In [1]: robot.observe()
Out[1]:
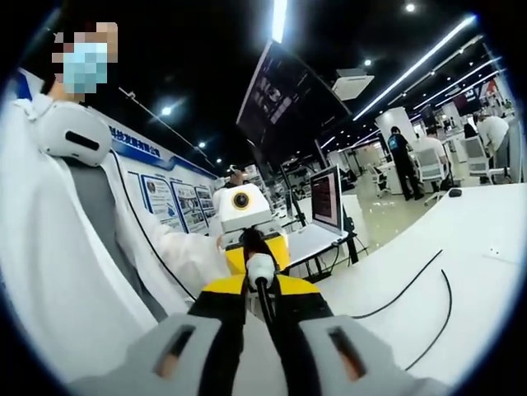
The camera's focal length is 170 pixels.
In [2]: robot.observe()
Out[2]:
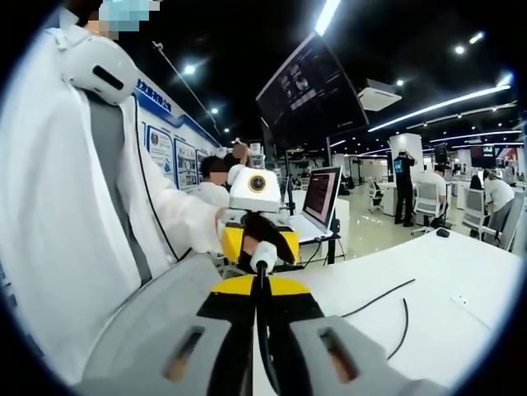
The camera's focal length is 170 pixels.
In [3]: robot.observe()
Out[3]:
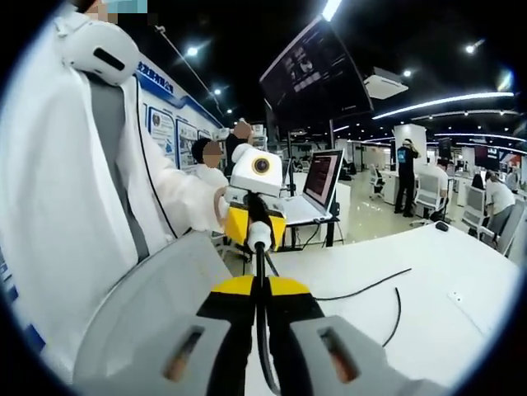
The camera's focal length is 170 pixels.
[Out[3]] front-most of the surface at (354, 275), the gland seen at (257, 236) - The gland seen at (257, 236).
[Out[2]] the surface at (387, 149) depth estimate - 186 inches.
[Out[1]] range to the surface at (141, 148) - 76 inches.
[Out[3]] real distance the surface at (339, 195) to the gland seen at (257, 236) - 80 inches.
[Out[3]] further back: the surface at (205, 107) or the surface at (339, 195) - The surface at (205, 107).
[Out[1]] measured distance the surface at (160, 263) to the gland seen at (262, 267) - 10 inches.
